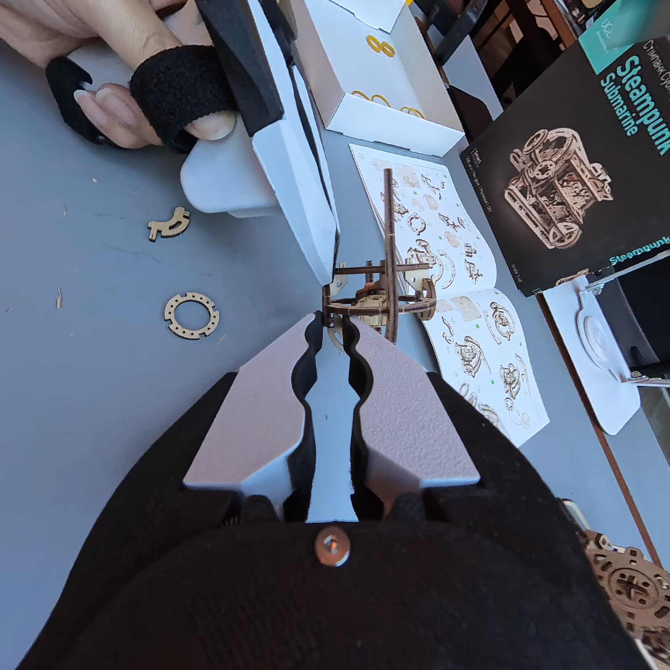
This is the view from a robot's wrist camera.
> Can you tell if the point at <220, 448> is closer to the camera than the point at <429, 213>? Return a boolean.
True
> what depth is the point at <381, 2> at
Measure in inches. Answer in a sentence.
The point at <381, 2> sits about 13 in away.
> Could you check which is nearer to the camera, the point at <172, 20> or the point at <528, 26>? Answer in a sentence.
The point at <172, 20> is closest.
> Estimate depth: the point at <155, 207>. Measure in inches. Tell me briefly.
7 in or so.
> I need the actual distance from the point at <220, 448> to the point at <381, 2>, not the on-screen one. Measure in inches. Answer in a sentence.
That's roughly 19 in.
